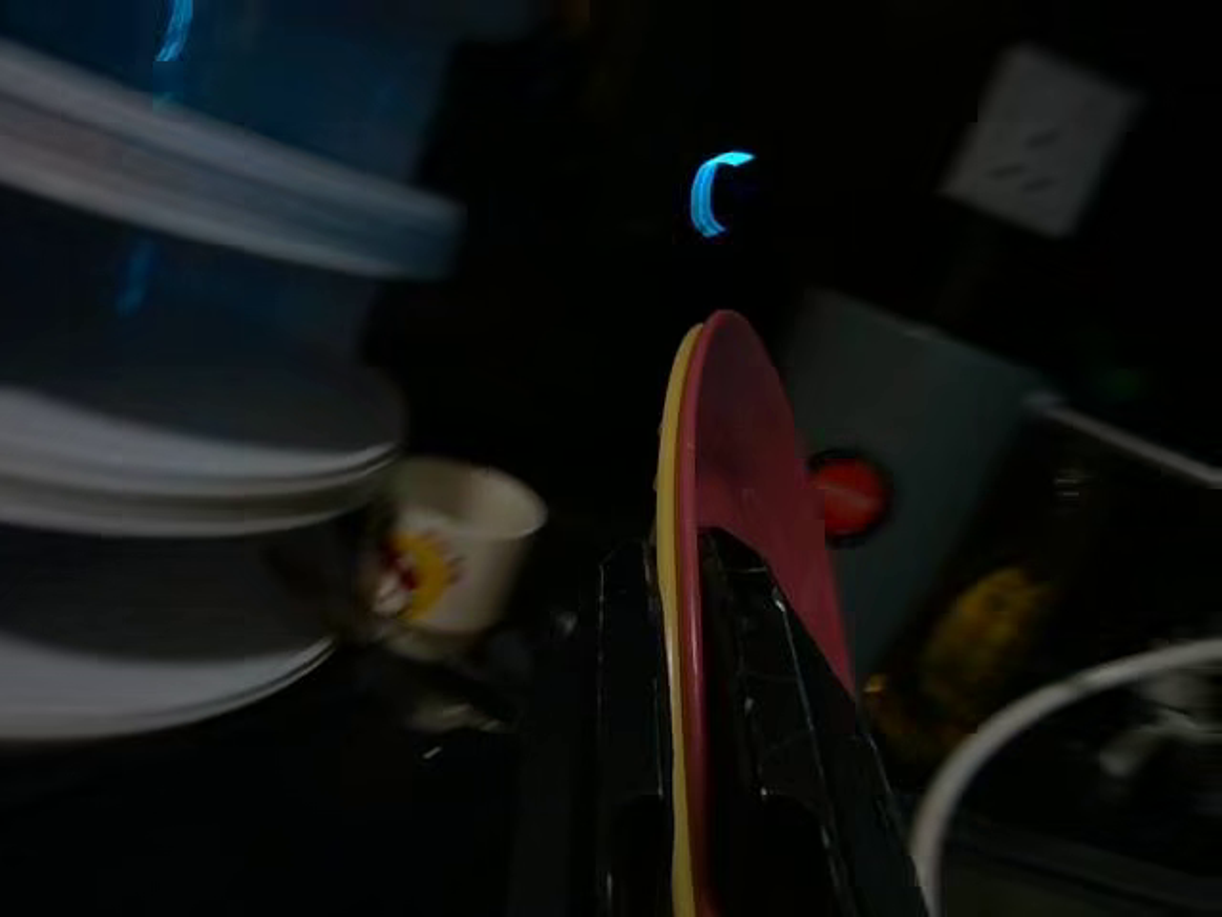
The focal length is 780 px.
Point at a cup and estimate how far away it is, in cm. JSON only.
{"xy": [455, 530], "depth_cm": 35.5}
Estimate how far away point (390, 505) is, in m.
0.36
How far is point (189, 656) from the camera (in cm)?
30.8
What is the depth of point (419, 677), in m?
0.37
